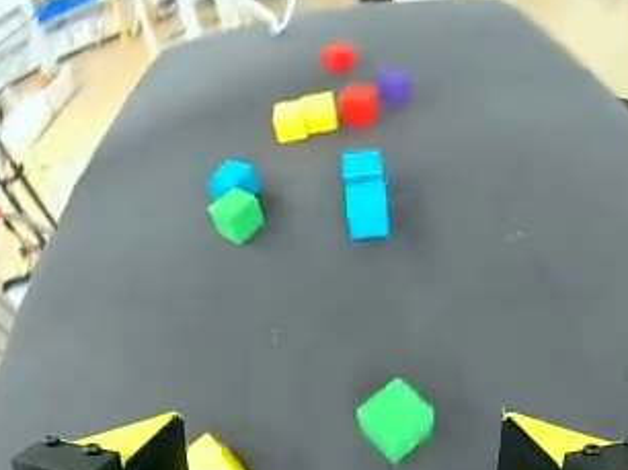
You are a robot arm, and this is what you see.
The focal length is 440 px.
- To get the blue cube located at [232, 175] over to the green cube located at [397, 417], would it have to move closer to the camera or farther from the camera?
- closer
- For moving the blue cube located at [232, 175] to the green cube located at [397, 417], state the direction in the image: up or down.
- down
- To get to the blue cube located at [232, 175], must the purple cube located at [393, 83] move right or left in the picture?
- left
- To end up at the blue cube located at [232, 175], should the green cube located at [397, 417] be nudged left or right?
- left
- If a person carried the purple cube located at [393, 83] to the green cube located at [397, 417], would they be moving it farther from the camera or closer to the camera?
- closer
- Assuming the purple cube located at [393, 83] stays put, should the green cube located at [397, 417] be carried down or up in the picture to reach it?
- up
